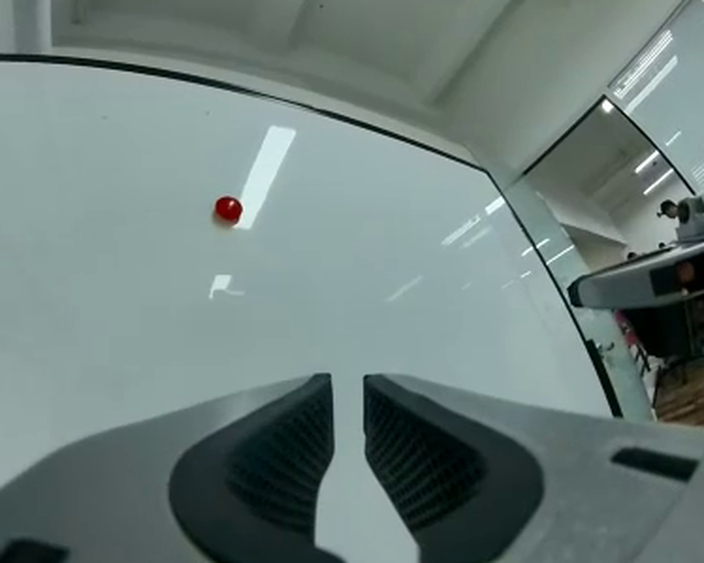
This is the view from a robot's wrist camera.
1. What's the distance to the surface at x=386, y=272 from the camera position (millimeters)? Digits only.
365
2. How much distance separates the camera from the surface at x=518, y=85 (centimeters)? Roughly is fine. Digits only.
188
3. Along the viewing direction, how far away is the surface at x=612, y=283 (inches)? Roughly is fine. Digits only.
6
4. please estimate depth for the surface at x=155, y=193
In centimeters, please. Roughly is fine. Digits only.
25
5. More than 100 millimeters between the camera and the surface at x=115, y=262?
Yes
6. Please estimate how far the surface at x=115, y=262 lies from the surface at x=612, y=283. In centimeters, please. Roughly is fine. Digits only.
39
